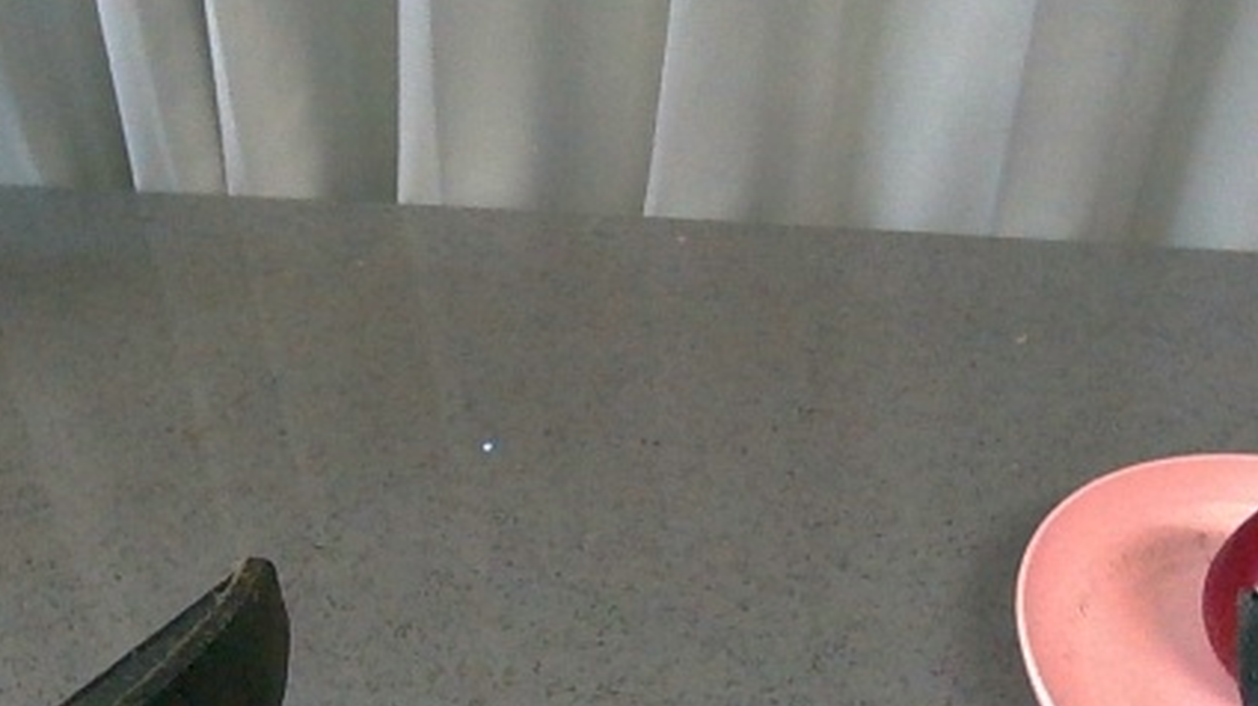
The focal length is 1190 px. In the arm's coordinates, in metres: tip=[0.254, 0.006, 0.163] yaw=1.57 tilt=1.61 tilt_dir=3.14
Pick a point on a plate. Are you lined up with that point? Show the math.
Plate: at (1134, 692)
Spot straight below the gripper: below the image
Offset right in the image ≈ 0.166 m
Offset up in the image ≈ 0.221 m
Image right, in the arm's axes = (cos(yaw), sin(yaw)) = (cos(1.57), sin(1.57)) = (0.001, 1.000)
Image up, in the arm's axes = (-sin(yaw), cos(yaw)) = (-1.000, 0.001)
Move = offset right * image right + offset up * image up = 0.166 * (0.001, 1.000) + 0.221 * (-1.000, 0.001) = (-0.221, 0.166) m
Target = tip + move = (0.254, 0.006) + (-0.221, 0.166) = (0.033, 0.172) m
Length of the move = sqrt((-0.221)^2 + 0.166^2) = 0.276 m
Lined up (within 0.02 m)? 0.276 >= 0.02, so no
